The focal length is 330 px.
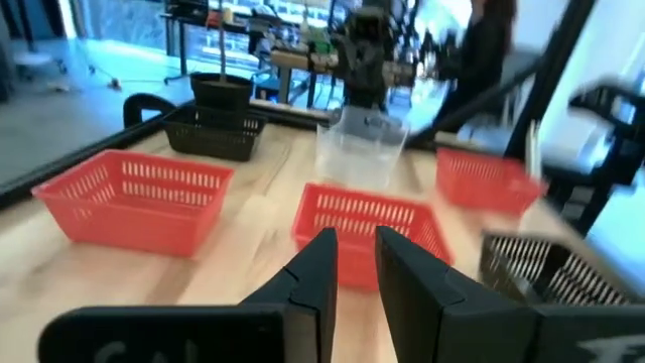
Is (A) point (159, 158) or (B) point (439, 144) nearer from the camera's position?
(A) point (159, 158)

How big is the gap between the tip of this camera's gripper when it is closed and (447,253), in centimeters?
23.1

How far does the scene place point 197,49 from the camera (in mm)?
4212

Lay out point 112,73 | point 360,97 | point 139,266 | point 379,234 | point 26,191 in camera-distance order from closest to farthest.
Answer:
point 379,234, point 139,266, point 26,191, point 360,97, point 112,73

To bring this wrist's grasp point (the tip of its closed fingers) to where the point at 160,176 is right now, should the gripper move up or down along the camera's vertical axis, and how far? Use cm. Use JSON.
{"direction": "up", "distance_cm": 2.9}

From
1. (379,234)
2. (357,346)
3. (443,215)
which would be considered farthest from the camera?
(443,215)

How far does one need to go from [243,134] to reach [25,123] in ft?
9.38

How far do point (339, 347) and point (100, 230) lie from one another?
25.0 centimetres

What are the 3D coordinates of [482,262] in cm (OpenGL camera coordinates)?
(17.6, -8.7, -36.5)

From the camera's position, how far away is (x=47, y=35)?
375.4cm

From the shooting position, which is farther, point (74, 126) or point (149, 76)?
point (149, 76)

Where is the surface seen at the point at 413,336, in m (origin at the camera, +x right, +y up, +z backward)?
(0.019, -0.033, -0.072)

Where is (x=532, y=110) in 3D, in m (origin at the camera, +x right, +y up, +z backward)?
(0.434, 0.156, -0.680)

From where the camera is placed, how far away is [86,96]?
10.297 feet

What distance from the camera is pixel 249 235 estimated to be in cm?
37.7

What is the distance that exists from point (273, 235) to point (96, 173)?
0.671ft

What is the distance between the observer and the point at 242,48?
406.4 centimetres

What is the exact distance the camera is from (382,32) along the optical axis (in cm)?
53.4

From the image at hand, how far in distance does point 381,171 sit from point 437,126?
0.29m

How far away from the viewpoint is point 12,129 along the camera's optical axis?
2.29m

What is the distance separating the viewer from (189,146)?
523 millimetres

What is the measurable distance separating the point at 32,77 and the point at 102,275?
419.2 cm

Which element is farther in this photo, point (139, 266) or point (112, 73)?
point (112, 73)

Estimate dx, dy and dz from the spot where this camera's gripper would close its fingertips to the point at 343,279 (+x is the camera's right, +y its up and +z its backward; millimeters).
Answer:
(7, -75, -214)

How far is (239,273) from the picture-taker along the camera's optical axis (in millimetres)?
322

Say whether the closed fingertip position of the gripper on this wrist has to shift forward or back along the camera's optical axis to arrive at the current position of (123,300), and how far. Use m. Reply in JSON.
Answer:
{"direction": "forward", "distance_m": 0.162}

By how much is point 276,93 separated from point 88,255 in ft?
7.95
